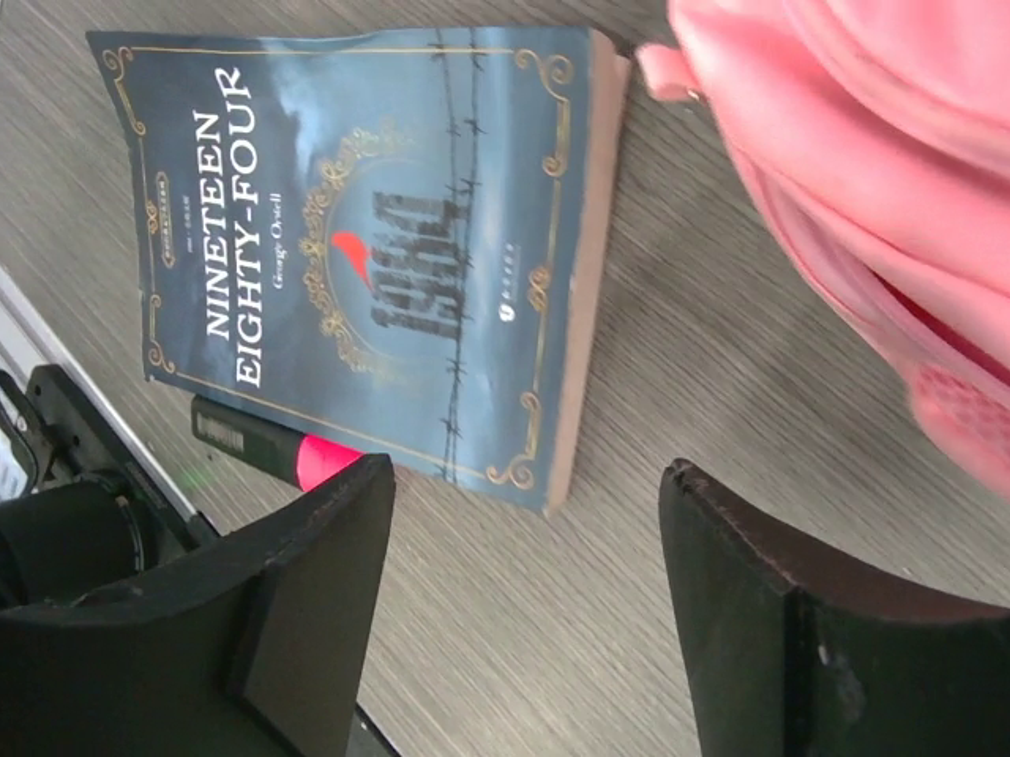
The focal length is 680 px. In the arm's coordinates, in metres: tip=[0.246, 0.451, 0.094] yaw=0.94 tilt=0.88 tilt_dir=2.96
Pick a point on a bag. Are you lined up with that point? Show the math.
Bag: at (968, 137)
Spot straight below the gripper: (639, 419)
Gap right in the picture ≈ 0.079 m
Gap up in the picture ≈ 0.061 m
Picture right, in the arm's axes = (cos(yaw), sin(yaw)) = (cos(0.94), sin(0.94)) = (0.590, 0.808)
Picture up, in the arm's axes = (-sin(yaw), cos(yaw)) = (-0.808, 0.590)
Move = gap right · picture right + gap up · picture up = 0.079 · (0.590, 0.808) + 0.061 · (-0.808, 0.590) = (-0.003, 0.100) m
New position = tip + move = (0.246, 0.451) + (-0.003, 0.100) = (0.243, 0.551) m
Length of the move = √((-0.003)² + 0.100²) = 0.100 m
Lined up (within 0.02 m)? 0.100 ≥ 0.02, so no
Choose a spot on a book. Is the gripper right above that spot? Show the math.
Book: at (373, 172)
Spot straight below the gripper: (639, 419)
Gap right in the picture ≈ -0.088 m
Gap up in the picture ≈ 0.082 m
Picture right, in the arm's axes = (cos(yaw), sin(yaw)) = (cos(0.94), sin(0.94)) = (0.590, 0.808)
Picture up, in the arm's axes = (-sin(yaw), cos(yaw)) = (-0.808, 0.590)
Move = gap right · picture right + gap up · picture up = -0.088 · (0.590, 0.808) + 0.082 · (-0.808, 0.590) = (-0.118, -0.023) m
New position = tip + move = (0.246, 0.451) + (-0.118, -0.023) = (0.128, 0.428) m
Length of the move = √((-0.118)² + (-0.023)²) = 0.120 m
Lined up (within 0.02 m)? 0.120 ≥ 0.02, so no
